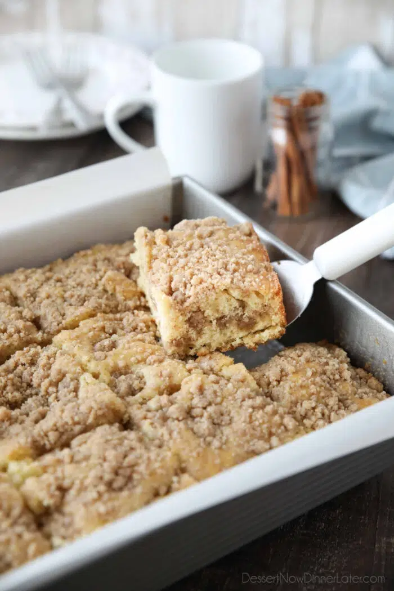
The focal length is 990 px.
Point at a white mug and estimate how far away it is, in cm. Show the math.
Location: (202, 110)
Endpoints: (193, 40), (212, 190)
Size in the image = √((212 − 193)² + (190 − 40)²) = 151 px
Actual size ≈ 10.3 cm
Distance = focal length × actual size / size in the image = 990 × 10.3 / 151 = 67.5 cm
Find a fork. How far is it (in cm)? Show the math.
Location: (59, 88)
Endpoints: (26, 49), (93, 126)
Size in the image = √((93 − 26)² + (126 − 49)²) = 102 px
Actual size ≈ 7.5 cm
Distance = focal length × actual size / size in the image = 990 × 7.5 / 102 = 72.8 cm
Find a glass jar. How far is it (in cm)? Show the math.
Location: (297, 150)
Endpoints: (292, 215), (301, 86)
Size in the image = √((301 − 292)² + (215 − 86)²) = 129 px
Actual size ≈ 8.7 cm
Distance = focal length × actual size / size in the image = 990 × 8.7 / 129 = 66.8 cm
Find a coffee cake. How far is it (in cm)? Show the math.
Location: (209, 286)
Endpoints: (134, 235), (281, 334)
Size in the image = √((281 − 134)² + (334 − 235)²) = 177 px
Actual size ≈ 9.0 cm
Distance = focal length × actual size / size in the image = 990 × 9.0 / 177 = 50.3 cm
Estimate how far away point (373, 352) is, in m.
0.509
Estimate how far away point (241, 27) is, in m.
0.836
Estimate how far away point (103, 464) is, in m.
0.438
